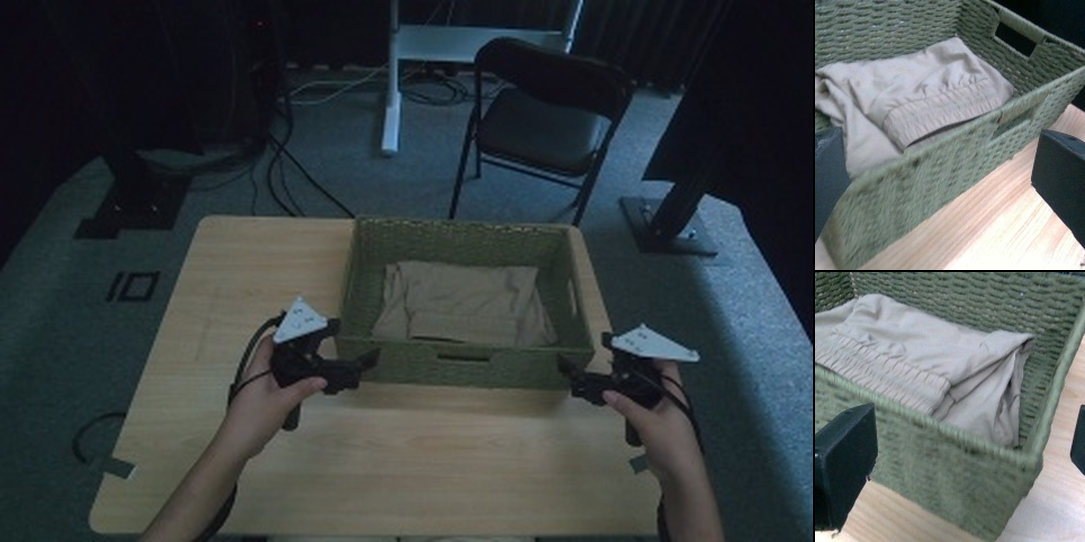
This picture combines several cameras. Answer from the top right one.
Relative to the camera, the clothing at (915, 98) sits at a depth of 30 centimeters.
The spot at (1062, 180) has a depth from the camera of 9 centimeters.
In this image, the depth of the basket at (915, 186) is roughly 17 centimeters.
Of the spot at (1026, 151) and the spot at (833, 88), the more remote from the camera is the spot at (1026, 151).
